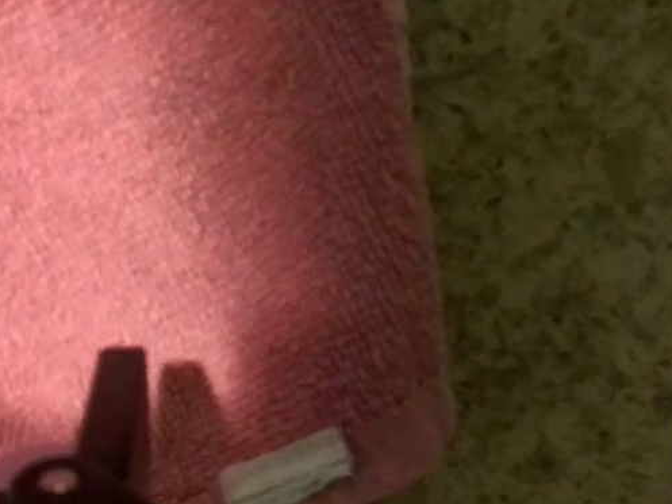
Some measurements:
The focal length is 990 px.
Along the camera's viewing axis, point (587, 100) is 19.4 cm out.
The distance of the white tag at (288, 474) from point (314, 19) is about 8.2 cm.
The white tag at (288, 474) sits 17.3 cm from the camera.
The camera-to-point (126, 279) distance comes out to 18.5 cm.
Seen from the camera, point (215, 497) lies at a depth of 18.3 cm.
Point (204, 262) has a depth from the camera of 18.6 cm.
